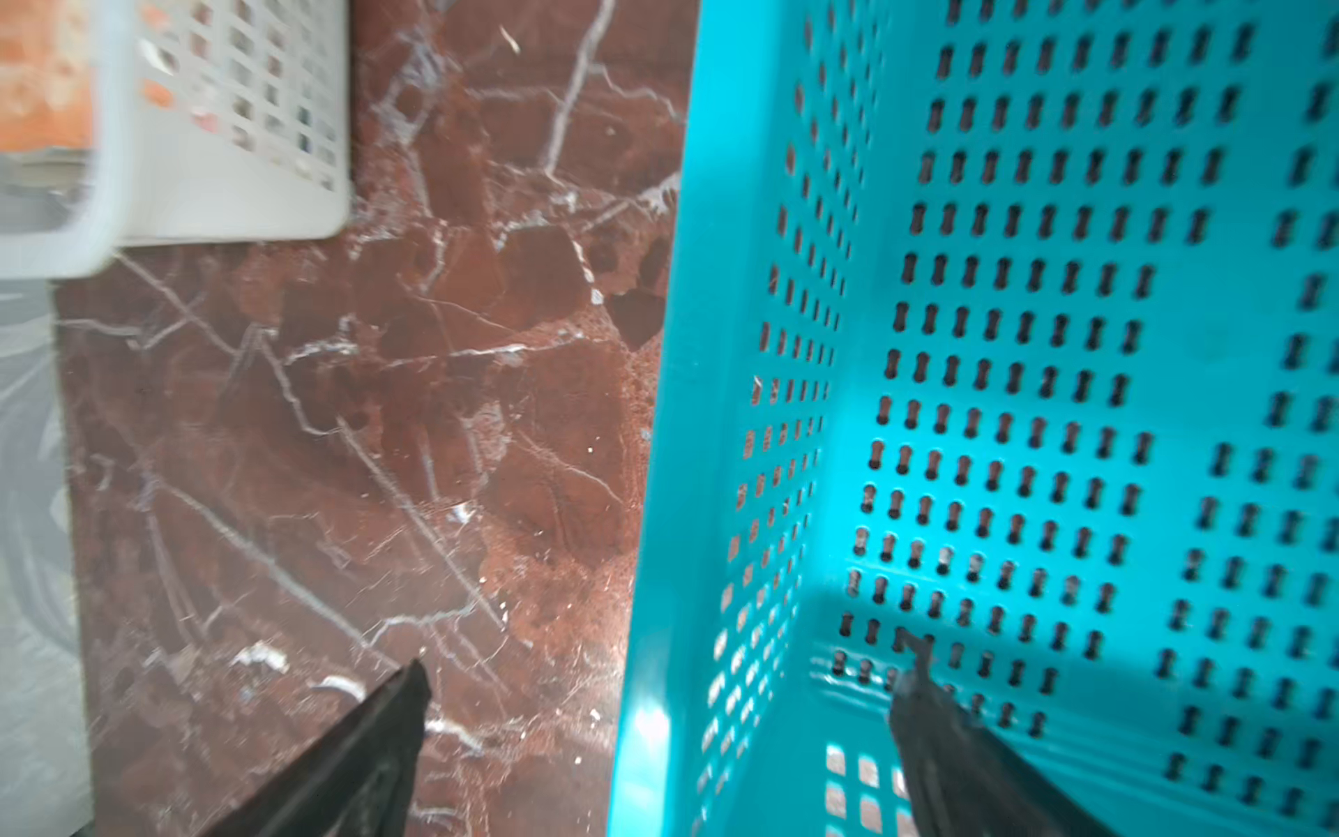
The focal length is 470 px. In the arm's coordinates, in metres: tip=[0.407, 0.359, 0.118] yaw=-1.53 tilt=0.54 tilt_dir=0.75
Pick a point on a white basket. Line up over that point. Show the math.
White basket: at (230, 164)
Where the gripper would land: (647, 690)
Error right in the image ≈ -0.173 m
Error up in the image ≈ 0.133 m
Image right, in the arm's axes = (cos(yaw), sin(yaw)) = (cos(-1.53), sin(-1.53)) = (0.041, -0.999)
Image up, in the arm's axes = (-sin(yaw), cos(yaw)) = (0.999, 0.041)
Move = error right × image right + error up × image up = -0.173 × (0.041, -0.999) + 0.133 × (0.999, 0.041) = (0.126, 0.178) m
Target = tip + move = (0.407, 0.359) + (0.126, 0.178) = (0.533, 0.537) m
Distance to move = √(0.126² + 0.178²) = 0.218 m
Lined up to begin with (within 0.02 m)? 0.218 ≥ 0.02, so no
